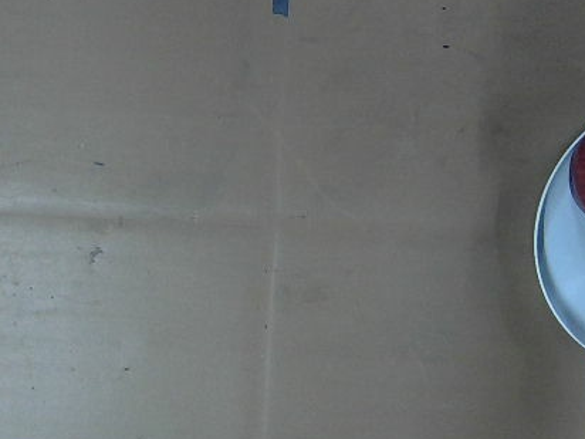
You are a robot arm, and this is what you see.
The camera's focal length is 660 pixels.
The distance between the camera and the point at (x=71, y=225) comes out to 43.5 centimetres.
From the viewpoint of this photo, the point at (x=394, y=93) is 44.0 centimetres away.
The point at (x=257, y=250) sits 44.5 centimetres from the camera.
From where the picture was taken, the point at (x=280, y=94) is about 43.6 centimetres away.
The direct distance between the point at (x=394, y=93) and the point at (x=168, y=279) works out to 19.5 centimetres.
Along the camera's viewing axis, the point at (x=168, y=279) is 44.3 centimetres out.
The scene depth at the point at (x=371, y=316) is 45.3 centimetres.
